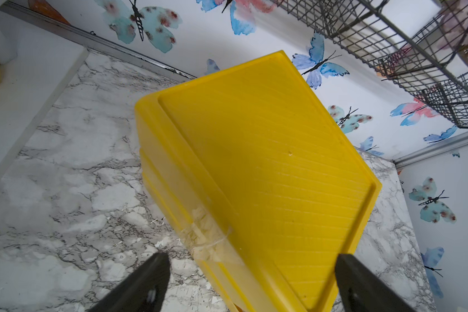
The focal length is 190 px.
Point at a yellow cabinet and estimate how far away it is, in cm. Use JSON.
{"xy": [257, 159], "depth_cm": 16.1}
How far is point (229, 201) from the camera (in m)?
0.14
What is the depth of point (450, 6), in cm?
20.4
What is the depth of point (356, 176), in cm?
21.4
